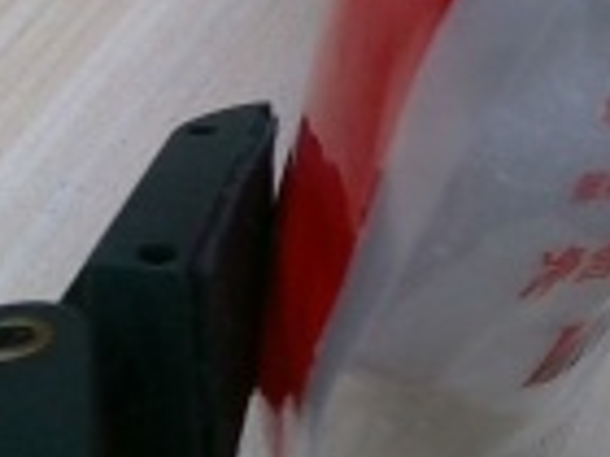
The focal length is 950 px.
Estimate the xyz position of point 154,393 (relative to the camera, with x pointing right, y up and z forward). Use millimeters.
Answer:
(-12, -13, 79)

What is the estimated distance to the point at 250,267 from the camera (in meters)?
0.095

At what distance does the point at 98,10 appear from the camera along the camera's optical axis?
0.597ft

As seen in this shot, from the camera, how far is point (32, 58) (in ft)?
0.580

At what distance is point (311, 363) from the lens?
0.302 ft

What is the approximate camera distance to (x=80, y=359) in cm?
7.0

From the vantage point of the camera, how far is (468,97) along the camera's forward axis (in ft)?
0.292

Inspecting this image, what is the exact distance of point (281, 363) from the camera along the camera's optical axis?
0.096m

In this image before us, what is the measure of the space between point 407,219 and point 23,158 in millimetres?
98

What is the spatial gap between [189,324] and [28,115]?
10.5 cm

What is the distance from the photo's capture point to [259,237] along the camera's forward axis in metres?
0.098

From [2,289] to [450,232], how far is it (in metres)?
0.090

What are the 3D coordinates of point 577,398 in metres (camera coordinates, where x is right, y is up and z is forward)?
(0.041, -0.026, 0.140)

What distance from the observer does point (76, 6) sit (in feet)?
0.599

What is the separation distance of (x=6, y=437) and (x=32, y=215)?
0.335 feet

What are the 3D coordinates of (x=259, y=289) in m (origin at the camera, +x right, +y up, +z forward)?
(-0.004, -0.006, 0.097)
